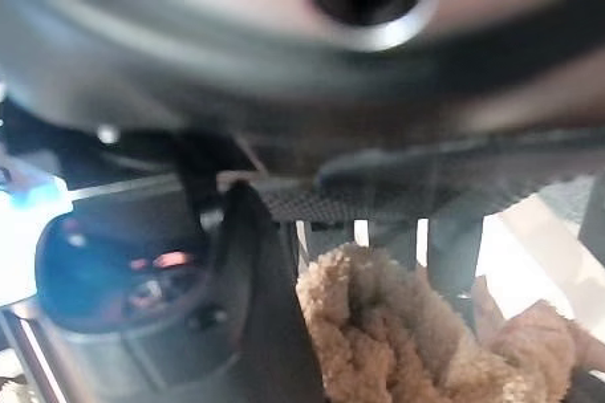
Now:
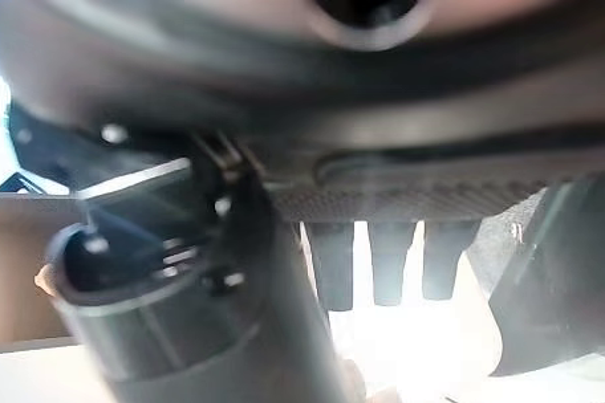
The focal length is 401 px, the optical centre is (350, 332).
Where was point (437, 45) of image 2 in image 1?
on the gripper
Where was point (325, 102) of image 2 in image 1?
on the gripper
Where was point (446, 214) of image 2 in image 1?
on the gripper
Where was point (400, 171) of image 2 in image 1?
on the gripper
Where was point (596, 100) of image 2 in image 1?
on the gripper
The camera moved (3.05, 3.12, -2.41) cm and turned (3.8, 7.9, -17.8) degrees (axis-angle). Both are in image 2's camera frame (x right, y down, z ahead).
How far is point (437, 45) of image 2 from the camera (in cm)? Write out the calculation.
In image 1: it moves with the camera, so can't triangulate
Estimated depth ≈ 4.6 cm
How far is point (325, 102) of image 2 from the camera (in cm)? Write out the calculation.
In image 1: it moves with the camera, so can't triangulate
Estimated depth ≈ 5.2 cm
